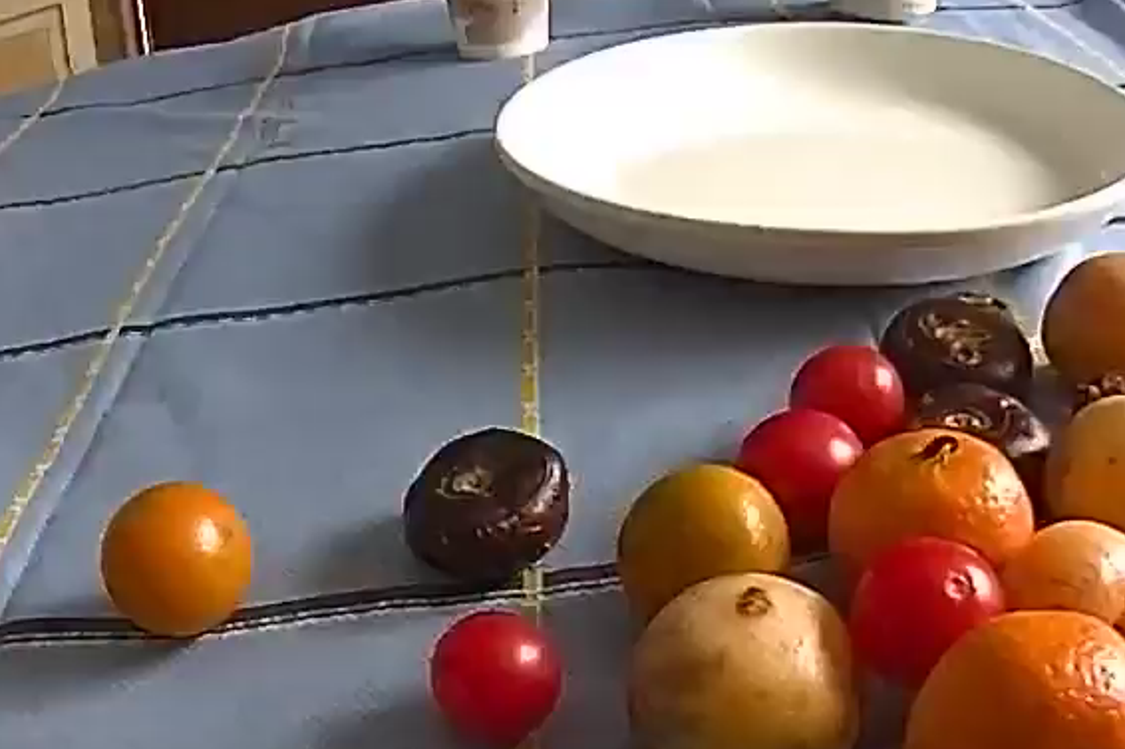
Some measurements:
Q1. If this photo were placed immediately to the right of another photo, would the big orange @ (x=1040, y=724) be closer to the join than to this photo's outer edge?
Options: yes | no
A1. no

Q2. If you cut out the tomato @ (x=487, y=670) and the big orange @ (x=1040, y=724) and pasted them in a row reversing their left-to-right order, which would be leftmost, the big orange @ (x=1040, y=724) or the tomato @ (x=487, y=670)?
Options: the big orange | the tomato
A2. the big orange

